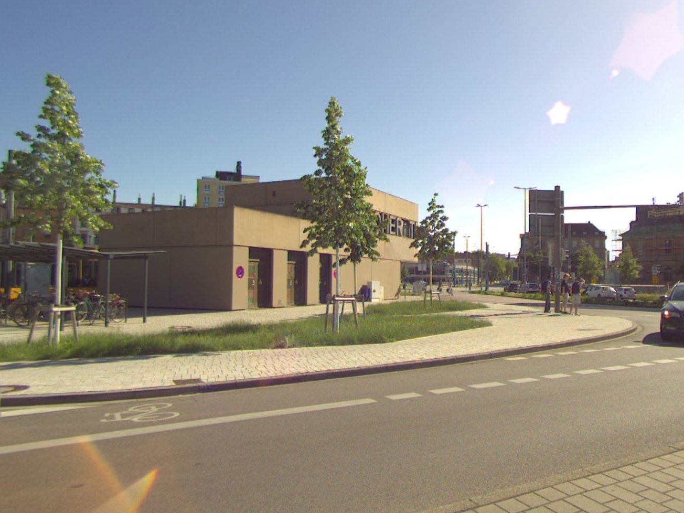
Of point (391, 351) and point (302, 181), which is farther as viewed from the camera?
point (302, 181)

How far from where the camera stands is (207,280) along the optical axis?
2439 cm

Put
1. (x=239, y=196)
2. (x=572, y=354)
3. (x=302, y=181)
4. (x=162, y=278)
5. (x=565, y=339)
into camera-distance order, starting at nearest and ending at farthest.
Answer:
(x=572, y=354) < (x=565, y=339) < (x=302, y=181) < (x=162, y=278) < (x=239, y=196)

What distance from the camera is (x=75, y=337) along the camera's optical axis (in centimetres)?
1188

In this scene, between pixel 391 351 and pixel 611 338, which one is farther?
pixel 611 338

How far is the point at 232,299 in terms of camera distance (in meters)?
23.9

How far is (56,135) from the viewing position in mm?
12370

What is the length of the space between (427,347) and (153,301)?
62.6 ft

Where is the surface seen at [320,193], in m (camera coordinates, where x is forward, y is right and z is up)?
(13.12, -0.53, 1.53)

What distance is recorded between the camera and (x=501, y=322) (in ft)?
55.6

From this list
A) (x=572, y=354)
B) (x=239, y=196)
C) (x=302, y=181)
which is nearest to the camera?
(x=572, y=354)

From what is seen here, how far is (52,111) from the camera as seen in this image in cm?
1221

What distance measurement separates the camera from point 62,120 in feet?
39.7

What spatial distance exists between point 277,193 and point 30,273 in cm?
1412

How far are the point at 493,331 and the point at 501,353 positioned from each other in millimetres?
3899

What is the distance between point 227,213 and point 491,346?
16.5 metres

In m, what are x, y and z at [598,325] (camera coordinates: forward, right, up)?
(14.60, 7.59, -1.97)

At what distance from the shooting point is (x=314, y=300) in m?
29.7

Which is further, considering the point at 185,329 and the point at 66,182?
the point at 185,329

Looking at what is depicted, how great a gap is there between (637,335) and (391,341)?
6417 millimetres

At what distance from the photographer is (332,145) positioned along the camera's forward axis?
14.0m

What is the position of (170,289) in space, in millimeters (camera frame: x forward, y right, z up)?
(25579, -8102, -1498)

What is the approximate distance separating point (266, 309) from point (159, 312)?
4.27 m
